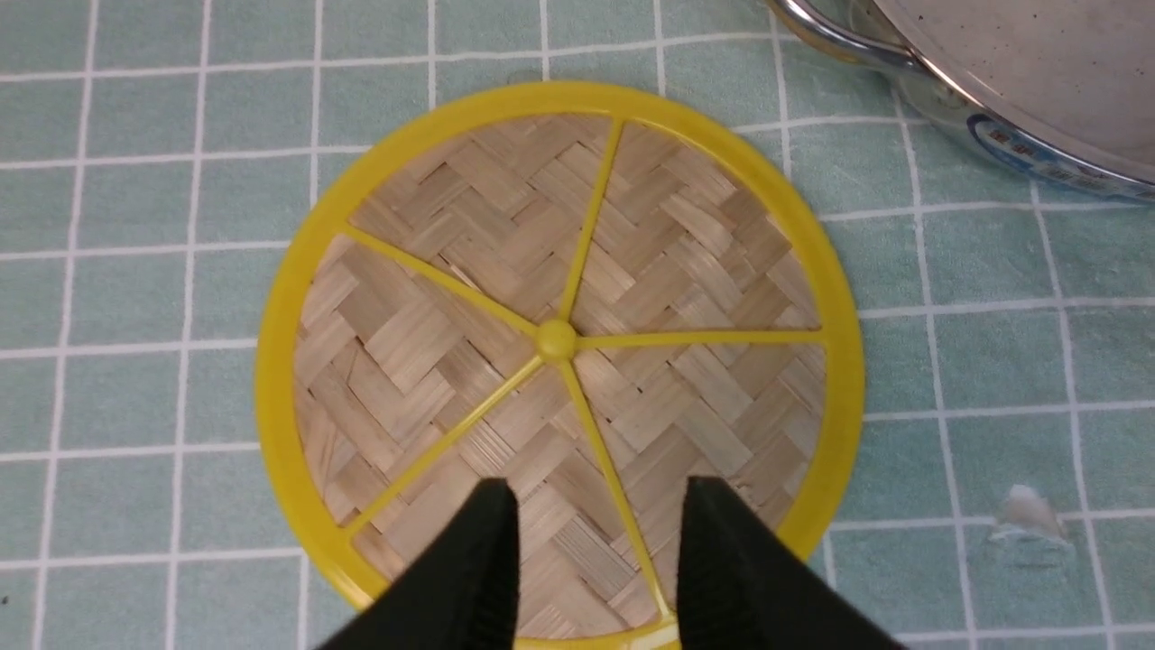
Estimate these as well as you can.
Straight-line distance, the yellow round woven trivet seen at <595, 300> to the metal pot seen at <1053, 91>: 210mm.
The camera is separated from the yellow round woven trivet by 284mm.
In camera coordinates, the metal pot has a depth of 330mm.
